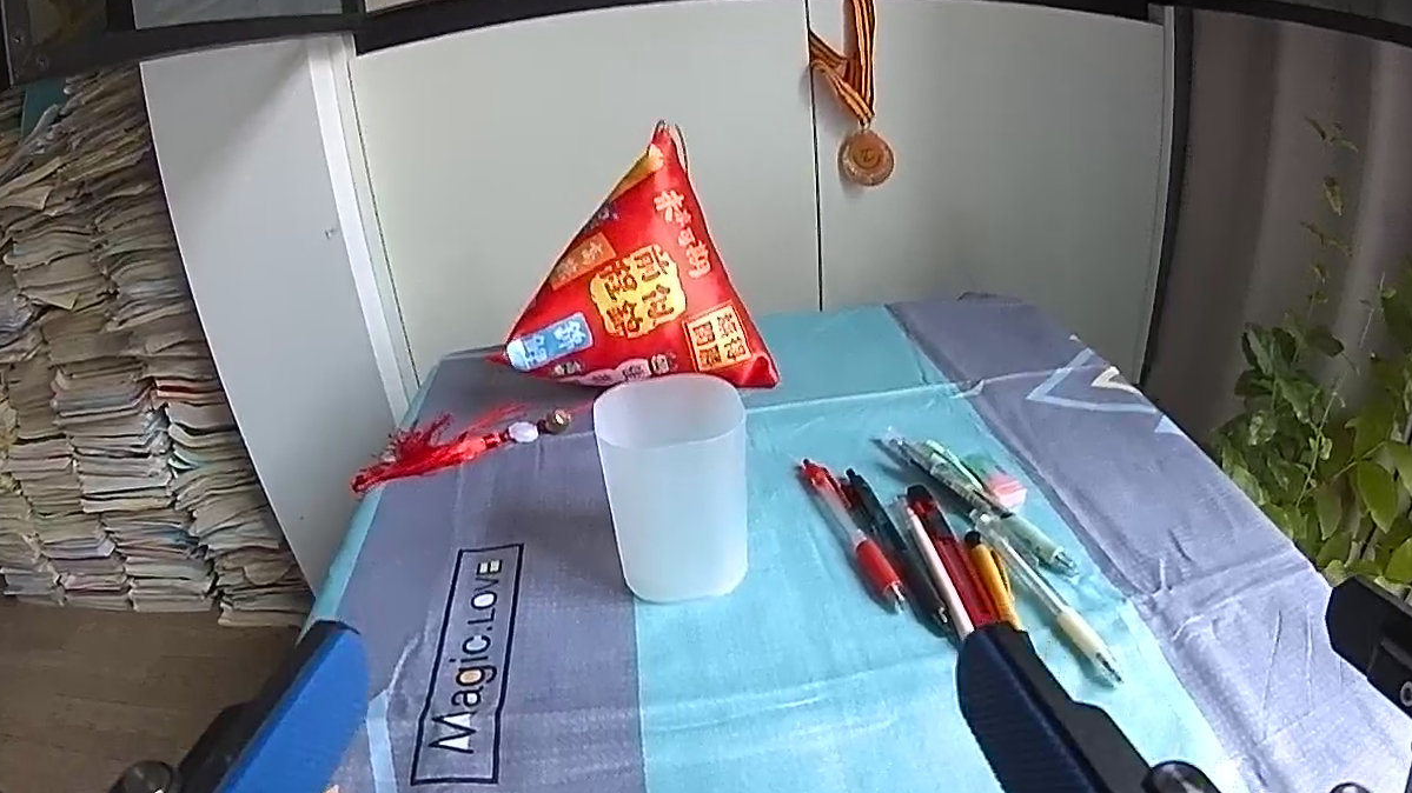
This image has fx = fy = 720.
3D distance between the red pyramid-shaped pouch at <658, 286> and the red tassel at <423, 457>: 0.206m.
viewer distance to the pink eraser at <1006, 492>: 0.395m.
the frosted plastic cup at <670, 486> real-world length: 0.114m.
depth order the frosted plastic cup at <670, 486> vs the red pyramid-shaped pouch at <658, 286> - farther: The red pyramid-shaped pouch.
